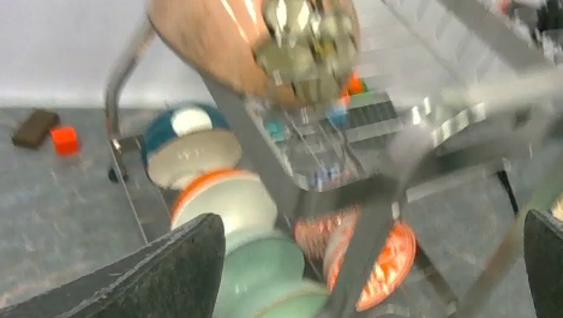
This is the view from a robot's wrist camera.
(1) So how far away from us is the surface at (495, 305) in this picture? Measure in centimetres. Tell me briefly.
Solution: I'd say 64.0 cm.
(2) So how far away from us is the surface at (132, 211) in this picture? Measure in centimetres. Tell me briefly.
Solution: I'd say 68.1 cm.
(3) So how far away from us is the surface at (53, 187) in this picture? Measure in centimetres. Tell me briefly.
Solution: I'd say 69.4 cm.
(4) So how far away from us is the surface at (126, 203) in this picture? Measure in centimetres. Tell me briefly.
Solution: I'd say 69.1 cm.
